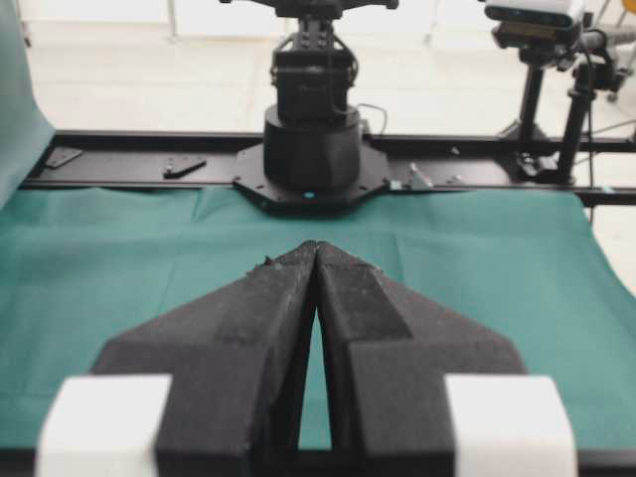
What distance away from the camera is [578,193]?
741 mm

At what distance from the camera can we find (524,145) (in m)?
0.841

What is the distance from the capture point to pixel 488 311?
1.778ft

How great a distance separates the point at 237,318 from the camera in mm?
72

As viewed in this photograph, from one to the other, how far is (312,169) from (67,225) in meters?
0.256

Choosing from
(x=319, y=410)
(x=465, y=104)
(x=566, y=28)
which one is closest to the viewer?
(x=319, y=410)

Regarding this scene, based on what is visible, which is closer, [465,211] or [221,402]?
[221,402]

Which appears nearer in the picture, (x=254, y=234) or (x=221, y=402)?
(x=221, y=402)

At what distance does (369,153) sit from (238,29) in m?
3.058

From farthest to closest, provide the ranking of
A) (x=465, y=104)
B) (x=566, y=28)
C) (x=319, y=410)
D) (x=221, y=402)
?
(x=465, y=104), (x=566, y=28), (x=319, y=410), (x=221, y=402)

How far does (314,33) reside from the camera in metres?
0.611

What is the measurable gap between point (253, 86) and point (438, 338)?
301.1 centimetres

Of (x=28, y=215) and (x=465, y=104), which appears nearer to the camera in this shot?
(x=28, y=215)

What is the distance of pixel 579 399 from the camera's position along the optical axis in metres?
0.464

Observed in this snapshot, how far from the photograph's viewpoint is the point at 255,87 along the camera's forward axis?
298.8 cm

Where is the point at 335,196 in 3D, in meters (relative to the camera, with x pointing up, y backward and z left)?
(0.041, -0.677, -0.031)

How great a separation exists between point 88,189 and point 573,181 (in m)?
0.573

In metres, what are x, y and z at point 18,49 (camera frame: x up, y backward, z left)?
(0.205, -0.697, 0.320)

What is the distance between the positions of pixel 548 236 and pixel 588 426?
24.9 cm

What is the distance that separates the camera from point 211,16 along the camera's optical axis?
3548mm

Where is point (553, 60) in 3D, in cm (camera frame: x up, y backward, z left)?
(18.2, -65.9, -25.8)

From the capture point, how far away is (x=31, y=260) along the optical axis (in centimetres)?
57.9

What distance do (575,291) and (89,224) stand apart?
47.1 centimetres
